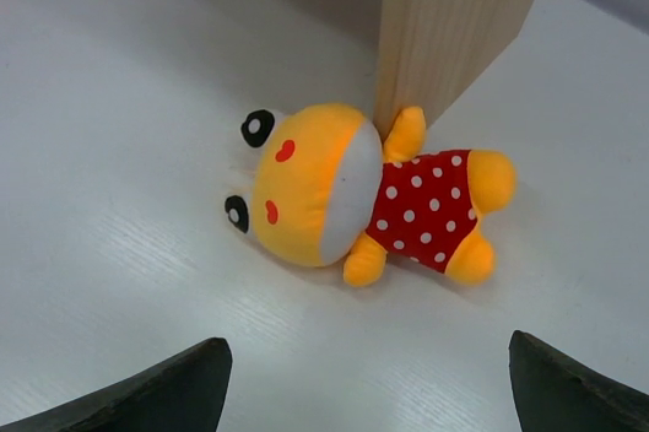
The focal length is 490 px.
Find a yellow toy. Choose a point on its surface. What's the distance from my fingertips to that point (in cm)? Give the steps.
Where the fingertips would meet: at (368, 346), depth ≈ 14.9 cm
Yellow toy: at (335, 194), depth ≈ 30.8 cm
Ahead = object depth − fingertip depth = 30.8 − 14.9 = 15.9 cm
Right of the fingertips ≈ -2.6 cm
Down from the fingertips ≈ -7.6 cm
Total distance = √(ahead² + right² + down²) = √(15.9² + (-2.6)² + (-7.6)²) = 17.8 cm
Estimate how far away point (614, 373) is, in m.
0.38
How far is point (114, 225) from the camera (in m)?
0.38
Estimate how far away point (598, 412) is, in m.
0.09
